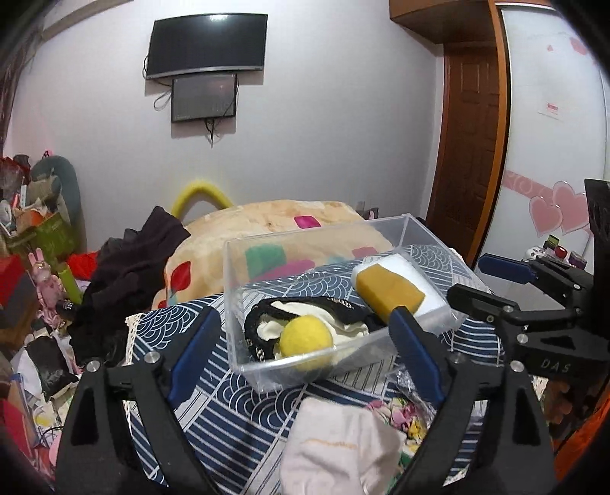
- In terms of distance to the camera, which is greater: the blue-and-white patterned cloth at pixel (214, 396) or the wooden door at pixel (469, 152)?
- The farther one is the wooden door.
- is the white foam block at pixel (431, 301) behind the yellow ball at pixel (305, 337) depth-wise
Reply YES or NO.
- YES.
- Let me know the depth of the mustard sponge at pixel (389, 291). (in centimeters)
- I'd estimate 21.3 cm.
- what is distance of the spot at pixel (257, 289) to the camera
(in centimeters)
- Depth: 29.8 cm.
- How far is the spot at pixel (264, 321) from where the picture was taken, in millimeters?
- About 224 mm.
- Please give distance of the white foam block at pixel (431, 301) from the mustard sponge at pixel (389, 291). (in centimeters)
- Around 7.3 cm.
